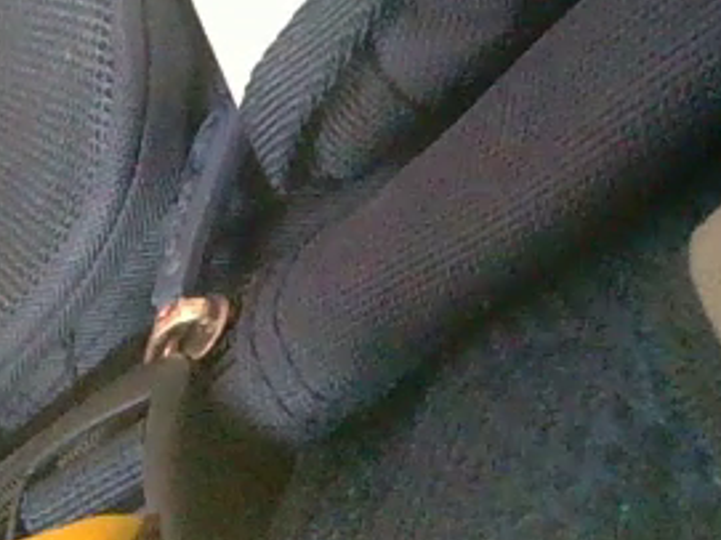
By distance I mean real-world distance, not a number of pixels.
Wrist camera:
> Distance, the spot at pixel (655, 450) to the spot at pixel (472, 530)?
around 1.7 centimeters
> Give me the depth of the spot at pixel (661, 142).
around 8.5 centimeters
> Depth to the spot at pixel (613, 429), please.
around 7.8 centimeters
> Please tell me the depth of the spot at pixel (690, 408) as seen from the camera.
around 7.4 centimeters
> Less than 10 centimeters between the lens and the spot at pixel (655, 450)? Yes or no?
yes
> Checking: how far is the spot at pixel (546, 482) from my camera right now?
around 8.0 centimeters
